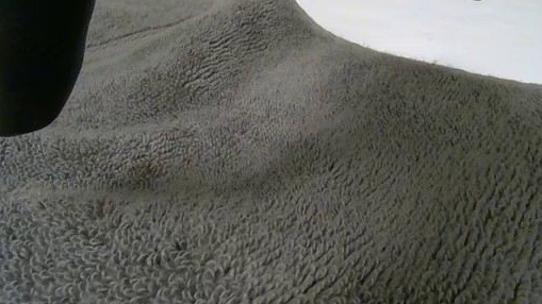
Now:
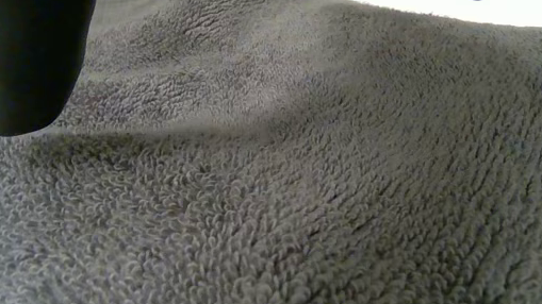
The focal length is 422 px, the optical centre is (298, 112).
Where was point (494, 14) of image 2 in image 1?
[476, 50]
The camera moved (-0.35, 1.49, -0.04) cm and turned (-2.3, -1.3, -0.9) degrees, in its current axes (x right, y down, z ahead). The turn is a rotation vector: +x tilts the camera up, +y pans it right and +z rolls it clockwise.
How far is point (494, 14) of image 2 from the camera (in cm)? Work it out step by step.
Same point in image 1: (476, 50)
Lens distortion: small
Without the rotation = (476, 50) rotated by (2.3, 1.3, 0.9) degrees = (490, 35)
Disparity in y = 35 - 14 = 21 px
Pixels from centre = 35 - 112 = -77 px
Depth = (focal length · move down - pixels from centre · move ahead) / disparity = (422 · 1.49 - (-77) · (-0.04)) / 21 = (628.78 - 3.08) / 21 = 625.7 / 21 = 29.8 cm
